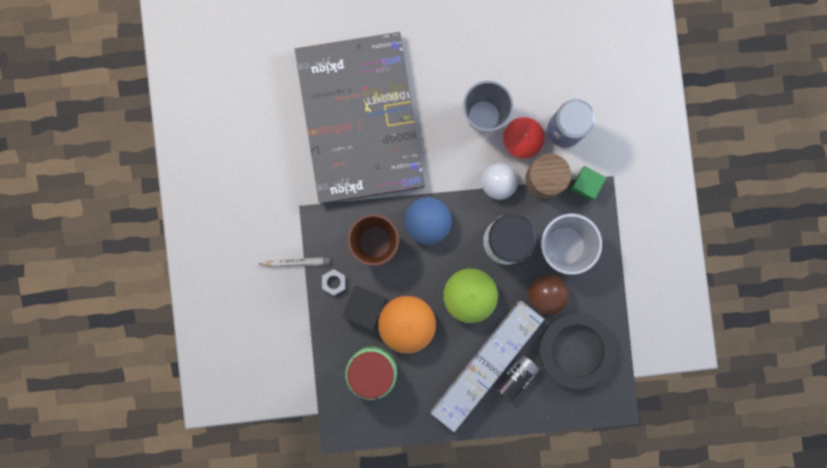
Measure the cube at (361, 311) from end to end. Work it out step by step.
Real size ≈ 4.8 cm
Edges: (357, 323), (370, 291)
Size in the image = sqrt((370 - 357)^2 + (323 - 291)^2) = 35 px
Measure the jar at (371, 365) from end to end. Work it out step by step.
Real size ≈ 7.0 cm
Edges: (371, 347), (371, 399)
Size in the image = 399 - 347 = 52 px
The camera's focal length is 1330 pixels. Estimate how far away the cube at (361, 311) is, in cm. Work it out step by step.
Depth = focal length * real size / size in the image = 1330 * 4.8 / 35 = 182.4 cm
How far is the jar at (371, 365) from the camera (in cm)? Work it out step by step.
Depth = focal length * real size / size in the image = 1330 * 7.0 / 52 = 179.0 cm
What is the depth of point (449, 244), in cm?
191.5
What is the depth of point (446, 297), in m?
1.86
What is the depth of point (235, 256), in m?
1.92
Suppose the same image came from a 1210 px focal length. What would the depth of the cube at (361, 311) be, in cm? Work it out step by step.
Depth = focal length * real size / size in the image = 1210 * 4.8 / 35 = 165.9 cm
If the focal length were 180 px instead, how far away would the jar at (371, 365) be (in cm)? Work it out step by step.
Depth = focal length * real size / size in the image = 180 * 7.0 / 52 = 24.2 cm
